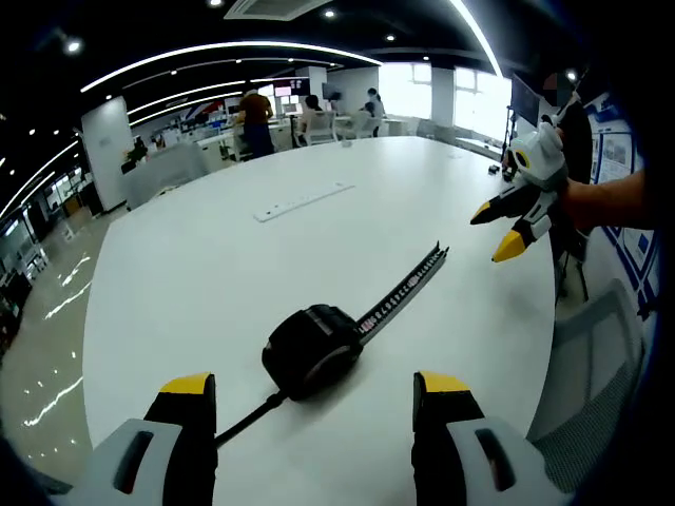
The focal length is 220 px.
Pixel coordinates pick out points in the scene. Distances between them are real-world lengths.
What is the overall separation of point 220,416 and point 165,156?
3.519 feet

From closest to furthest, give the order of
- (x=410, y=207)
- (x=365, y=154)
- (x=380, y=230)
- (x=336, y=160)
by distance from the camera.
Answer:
(x=380, y=230) < (x=410, y=207) < (x=336, y=160) < (x=365, y=154)

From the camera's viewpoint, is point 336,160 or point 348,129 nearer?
point 336,160

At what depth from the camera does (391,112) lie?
4886 millimetres

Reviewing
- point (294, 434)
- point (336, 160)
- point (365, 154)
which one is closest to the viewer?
point (294, 434)

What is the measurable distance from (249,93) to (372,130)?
211.9 centimetres

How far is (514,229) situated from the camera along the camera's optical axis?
211mm

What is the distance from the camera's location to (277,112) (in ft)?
10.741

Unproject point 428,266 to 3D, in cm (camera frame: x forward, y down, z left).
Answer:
(31.7, -0.3, -16.2)

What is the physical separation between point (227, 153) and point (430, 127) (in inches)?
184.07

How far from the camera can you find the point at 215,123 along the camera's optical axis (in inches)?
164.48

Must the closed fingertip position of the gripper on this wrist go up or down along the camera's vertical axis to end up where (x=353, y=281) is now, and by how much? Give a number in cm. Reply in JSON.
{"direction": "up", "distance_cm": 3.9}

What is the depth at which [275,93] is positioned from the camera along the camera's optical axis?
2940 mm

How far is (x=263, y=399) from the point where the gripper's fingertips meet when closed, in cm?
12.4

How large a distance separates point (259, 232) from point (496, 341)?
1.446 feet

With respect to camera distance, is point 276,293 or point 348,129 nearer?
point 276,293

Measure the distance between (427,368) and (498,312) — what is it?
0.517 feet

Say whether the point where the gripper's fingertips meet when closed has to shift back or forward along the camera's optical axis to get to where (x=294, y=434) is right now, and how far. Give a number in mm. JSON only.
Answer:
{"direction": "forward", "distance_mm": 49}

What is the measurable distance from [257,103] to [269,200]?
9.108 feet

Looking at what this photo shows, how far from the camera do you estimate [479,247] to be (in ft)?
1.217

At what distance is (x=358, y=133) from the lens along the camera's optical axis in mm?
3208

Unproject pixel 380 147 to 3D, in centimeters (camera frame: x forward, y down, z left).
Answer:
(110.6, -68.8, -32.2)

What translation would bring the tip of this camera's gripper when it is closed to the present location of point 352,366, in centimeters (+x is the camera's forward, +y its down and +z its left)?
(10.4, 4.5, -2.7)

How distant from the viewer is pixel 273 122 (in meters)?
3.116

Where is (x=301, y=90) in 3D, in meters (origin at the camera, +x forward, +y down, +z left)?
(3.011, -3.148, 0.395)

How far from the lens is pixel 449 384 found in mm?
79

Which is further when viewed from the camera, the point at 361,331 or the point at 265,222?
the point at 265,222
